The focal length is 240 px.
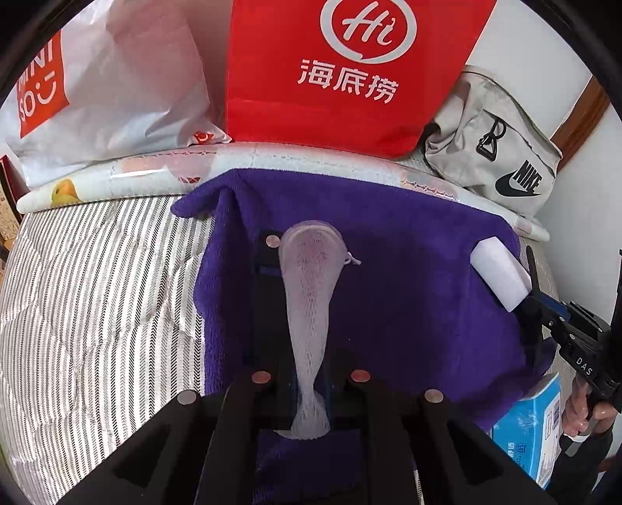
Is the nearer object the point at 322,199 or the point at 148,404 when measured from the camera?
the point at 148,404

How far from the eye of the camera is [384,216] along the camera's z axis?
0.641 ft

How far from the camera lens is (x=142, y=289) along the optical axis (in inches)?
5.56

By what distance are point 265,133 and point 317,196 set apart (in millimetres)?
111

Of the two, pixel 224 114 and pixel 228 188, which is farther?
pixel 224 114

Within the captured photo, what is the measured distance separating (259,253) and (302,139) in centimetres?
14.6

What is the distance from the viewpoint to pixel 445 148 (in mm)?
251

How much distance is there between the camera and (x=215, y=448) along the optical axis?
0.143 ft

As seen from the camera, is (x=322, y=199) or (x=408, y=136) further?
(x=408, y=136)

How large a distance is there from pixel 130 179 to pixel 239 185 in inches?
3.92

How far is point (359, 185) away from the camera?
0.179m

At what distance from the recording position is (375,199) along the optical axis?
18.6 centimetres

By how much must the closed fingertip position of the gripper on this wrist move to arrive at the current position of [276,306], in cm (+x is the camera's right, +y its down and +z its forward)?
(-2.0, -1.1, 2.3)

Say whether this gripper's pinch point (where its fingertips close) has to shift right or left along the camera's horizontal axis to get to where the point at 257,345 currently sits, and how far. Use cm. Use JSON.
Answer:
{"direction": "left", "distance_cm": 3.0}

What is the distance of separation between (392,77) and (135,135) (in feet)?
0.769

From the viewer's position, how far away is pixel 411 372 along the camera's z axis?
15.2cm

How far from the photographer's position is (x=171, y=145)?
163 mm

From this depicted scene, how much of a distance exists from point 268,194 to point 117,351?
0.513ft

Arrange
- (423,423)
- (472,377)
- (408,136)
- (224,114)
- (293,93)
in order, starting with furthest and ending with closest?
(408,136), (224,114), (293,93), (472,377), (423,423)

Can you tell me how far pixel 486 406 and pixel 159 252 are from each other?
0.312 meters

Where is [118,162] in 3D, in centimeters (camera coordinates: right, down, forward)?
(-16.0, -9.1, 14.0)

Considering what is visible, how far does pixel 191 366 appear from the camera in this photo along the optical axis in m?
0.130

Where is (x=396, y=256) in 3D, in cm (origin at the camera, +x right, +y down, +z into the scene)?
(7.7, -1.1, 19.6)

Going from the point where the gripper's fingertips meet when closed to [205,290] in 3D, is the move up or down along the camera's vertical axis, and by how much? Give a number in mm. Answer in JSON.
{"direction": "up", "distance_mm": 24}

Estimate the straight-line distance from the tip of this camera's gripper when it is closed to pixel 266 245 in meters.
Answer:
0.070

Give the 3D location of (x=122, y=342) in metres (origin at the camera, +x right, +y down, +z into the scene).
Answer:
(-0.127, 0.050, 0.122)

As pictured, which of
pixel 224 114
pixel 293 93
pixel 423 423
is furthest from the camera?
pixel 224 114
